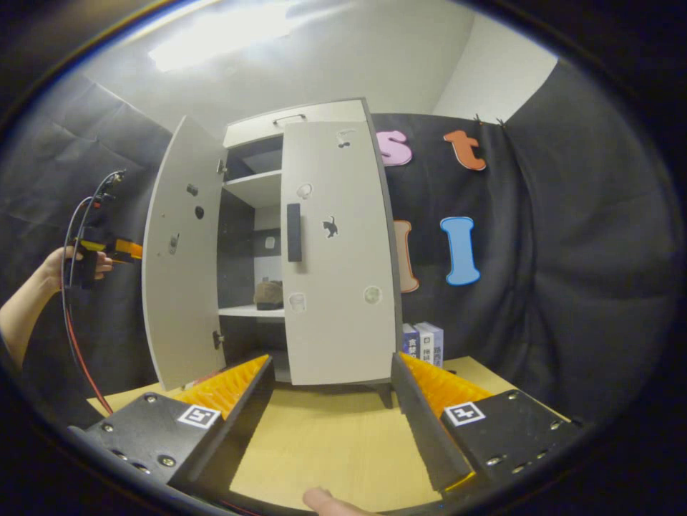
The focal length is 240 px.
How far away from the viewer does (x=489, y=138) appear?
2.843 feet

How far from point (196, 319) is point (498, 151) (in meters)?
1.469

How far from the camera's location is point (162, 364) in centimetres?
31.9

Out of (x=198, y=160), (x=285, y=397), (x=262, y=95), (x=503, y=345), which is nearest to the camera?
(x=198, y=160)

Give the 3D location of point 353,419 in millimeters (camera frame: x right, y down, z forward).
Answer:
(37, 505, 485)

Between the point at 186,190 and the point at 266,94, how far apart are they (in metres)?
1.724

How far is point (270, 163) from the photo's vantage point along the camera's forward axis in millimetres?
813

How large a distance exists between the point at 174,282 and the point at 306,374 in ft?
1.324

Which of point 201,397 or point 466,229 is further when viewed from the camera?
point 466,229

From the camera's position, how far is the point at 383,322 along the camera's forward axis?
49.5cm

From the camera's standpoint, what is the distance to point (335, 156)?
0.570 meters

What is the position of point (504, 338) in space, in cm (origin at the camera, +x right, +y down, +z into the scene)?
(74.8, 40.9, 79.8)

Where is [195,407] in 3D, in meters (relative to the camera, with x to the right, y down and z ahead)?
(-0.061, 0.070, 0.060)

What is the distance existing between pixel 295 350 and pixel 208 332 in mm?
256

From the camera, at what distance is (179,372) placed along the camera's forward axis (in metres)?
0.360

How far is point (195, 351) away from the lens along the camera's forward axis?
440 mm

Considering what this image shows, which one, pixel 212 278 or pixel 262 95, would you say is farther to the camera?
pixel 262 95

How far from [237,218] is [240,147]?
11.66 inches

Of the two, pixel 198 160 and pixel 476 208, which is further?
pixel 476 208

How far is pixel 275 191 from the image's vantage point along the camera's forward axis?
0.765 m

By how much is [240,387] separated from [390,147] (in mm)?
1074

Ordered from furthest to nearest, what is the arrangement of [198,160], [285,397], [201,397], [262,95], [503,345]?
[262,95], [503,345], [285,397], [198,160], [201,397]

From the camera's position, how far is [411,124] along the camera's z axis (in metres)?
0.921
